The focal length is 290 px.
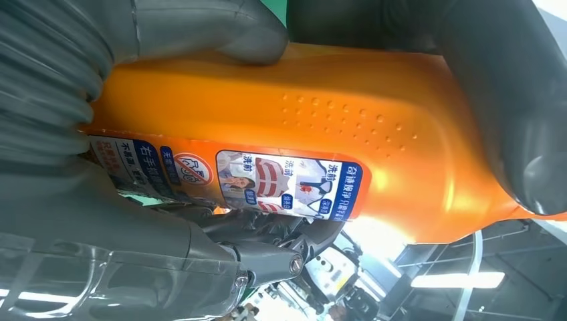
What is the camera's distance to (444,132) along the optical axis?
0.091 m

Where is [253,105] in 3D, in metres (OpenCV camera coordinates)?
(-0.010, -0.020, 0.098)

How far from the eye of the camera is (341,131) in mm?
97

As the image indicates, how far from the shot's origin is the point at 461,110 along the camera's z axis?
3.64 inches

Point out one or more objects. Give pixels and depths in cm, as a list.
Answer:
- printed label [280, 178]: 10.9 cm

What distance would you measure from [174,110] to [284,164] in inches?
1.73

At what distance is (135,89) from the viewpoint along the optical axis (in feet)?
0.335

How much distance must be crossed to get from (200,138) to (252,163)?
0.021 metres

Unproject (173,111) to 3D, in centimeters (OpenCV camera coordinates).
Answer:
(-3.9, -1.9, 10.3)

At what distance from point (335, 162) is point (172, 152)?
0.202 feet

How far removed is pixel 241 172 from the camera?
0.362 ft

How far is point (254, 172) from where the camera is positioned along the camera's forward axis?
0.109 meters

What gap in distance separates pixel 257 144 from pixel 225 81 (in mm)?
24

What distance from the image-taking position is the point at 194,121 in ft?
0.338

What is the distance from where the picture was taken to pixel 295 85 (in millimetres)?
95
